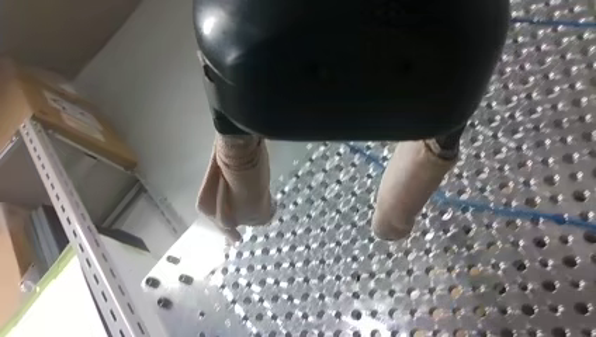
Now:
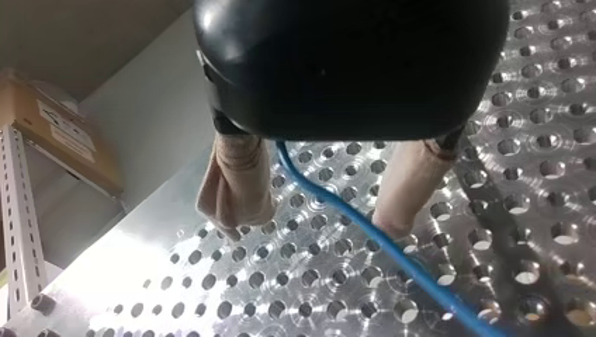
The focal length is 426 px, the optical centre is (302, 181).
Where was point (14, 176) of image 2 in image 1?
[51, 165]
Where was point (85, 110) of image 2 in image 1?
[80, 89]
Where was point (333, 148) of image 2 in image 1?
[340, 148]
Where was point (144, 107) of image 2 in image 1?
[138, 82]
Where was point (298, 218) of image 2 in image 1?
[325, 192]
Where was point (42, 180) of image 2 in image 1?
[65, 164]
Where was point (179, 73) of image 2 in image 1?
[166, 45]
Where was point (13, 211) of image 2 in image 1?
[60, 196]
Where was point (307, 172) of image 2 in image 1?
[326, 164]
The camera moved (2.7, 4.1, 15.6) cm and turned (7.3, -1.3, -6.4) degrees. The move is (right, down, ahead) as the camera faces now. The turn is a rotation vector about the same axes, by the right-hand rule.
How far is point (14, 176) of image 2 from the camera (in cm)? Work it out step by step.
Same point in image 1: (51, 165)
Lens distortion: small
Without the rotation = (51, 165) rotated by (-7.3, 1.3, 6.4) degrees = (64, 192)
Shift in x = 64 - 14 = 50 px
Pixels from centre = 64 - 302 = -238 px
Depth = (focal length * move right - pixels from centre * move ahead) / shift = (426 * 2.7 - (-238) * 15.6) / 50 = (1150.2 - (-3712.8)) / 50 = 4863 / 50 = 97.3 cm
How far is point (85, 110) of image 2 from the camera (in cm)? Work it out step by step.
Same point in image 1: (80, 89)
Lens distortion: small
Without the rotation = (80, 89) rotated by (-7.3, 1.3, 6.4) degrees = (105, 123)
Shift in x = 105 - 85 = 20 px
Pixels from centre = 105 - 302 = -197 px
Depth = (focal length * move right - pixels from centre * move ahead) / shift = (426 * 2.7 - (-197) * 15.6) / 20 = (1150.2 - (-3073.2)) / 20 = 4223.4 / 20 = 211.2 cm
